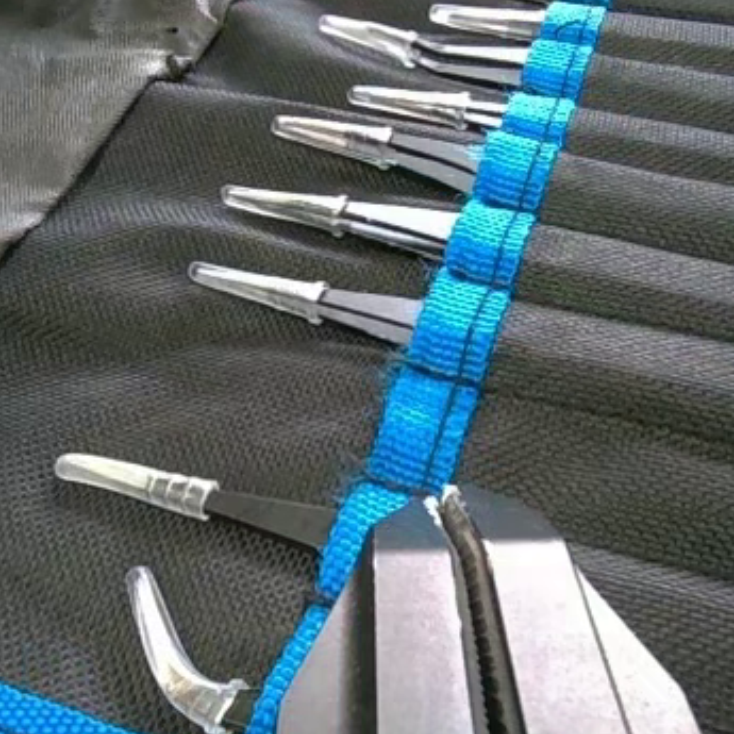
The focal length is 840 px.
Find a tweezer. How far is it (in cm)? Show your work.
Position in the image: (443, 160)
Endpoints: (273, 131), (474, 168)
Span in pixels = sqrt((474 - 273)**2 + (168 - 131)**2) = 204 px
True span ~ 3.9 cm
Distance from the camera = focal length * true span / span in pixels = 840 * 3.9 / 204 = 16.1 cm
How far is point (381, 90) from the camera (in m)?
0.171
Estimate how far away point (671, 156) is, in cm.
15.6
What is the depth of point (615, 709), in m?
0.062
